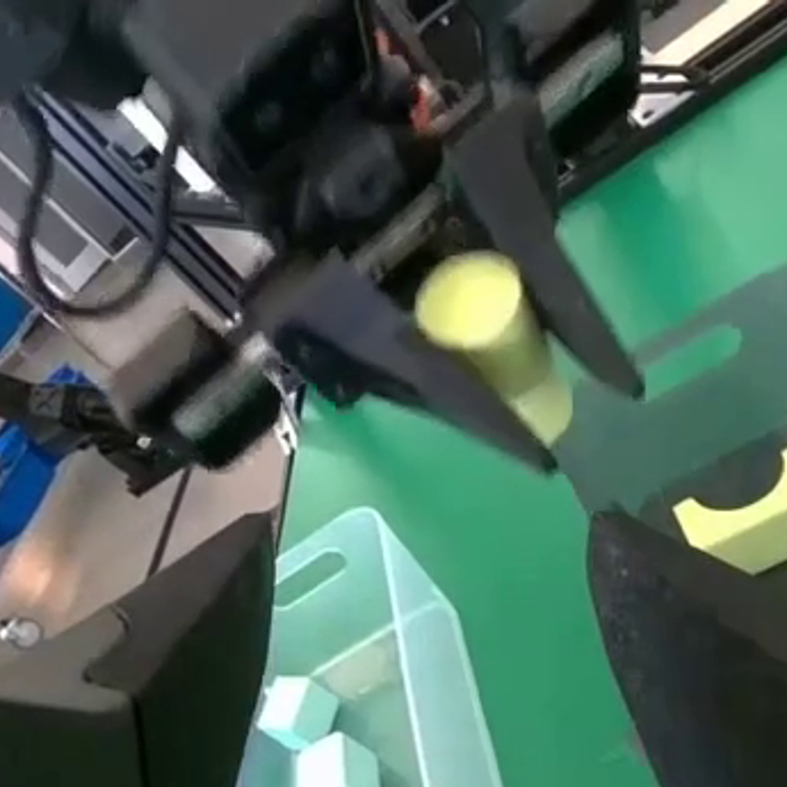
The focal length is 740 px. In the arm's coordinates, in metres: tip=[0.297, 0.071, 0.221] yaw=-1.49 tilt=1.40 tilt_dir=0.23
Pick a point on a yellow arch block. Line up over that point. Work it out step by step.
Yellow arch block: at (758, 507)
Spot straight below the gripper: below the image
Offset right in the image ~ 0.037 m
Offset up in the image ~ 0.145 m
Image right, in the arm's axes = (cos(yaw), sin(yaw)) = (cos(-1.49), sin(-1.49)) = (0.081, -0.997)
Image up, in the arm's axes = (-sin(yaw), cos(yaw)) = (0.997, 0.081)
Move = offset right * image right + offset up * image up = 0.037 * (0.081, -0.997) + 0.145 * (0.997, 0.081) = (0.148, -0.025) m
New position = tip + move = (0.297, 0.071) + (0.148, -0.025) = (0.445, 0.046) m
Length of the move = sqrt(0.148**2 + (-0.025)**2) = 0.150 m
Lined up before the move (within 0.02 m)? 0.150 >= 0.02, so no
